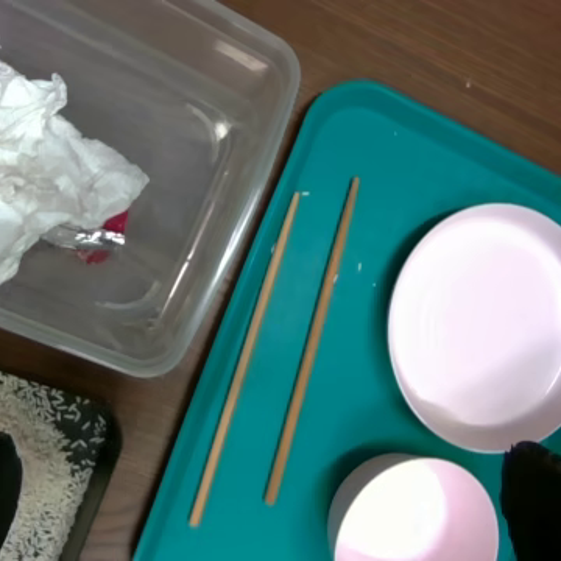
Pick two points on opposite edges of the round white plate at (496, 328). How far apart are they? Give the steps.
Real size ≈ 18.6 cm
Edges: (495, 204), (495, 451)
Size in the image = 451 − 204 = 247 px
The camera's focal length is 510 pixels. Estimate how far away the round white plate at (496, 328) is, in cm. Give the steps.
Distance from the camera = focal length × real size / size in the image = 510 × 18.6 / 247 = 38.4 cm
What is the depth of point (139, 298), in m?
0.337
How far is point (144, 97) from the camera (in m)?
0.339
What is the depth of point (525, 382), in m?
0.400
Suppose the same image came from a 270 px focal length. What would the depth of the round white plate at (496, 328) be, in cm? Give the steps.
Distance from the camera = focal length × real size / size in the image = 270 × 18.6 / 247 = 20.3 cm
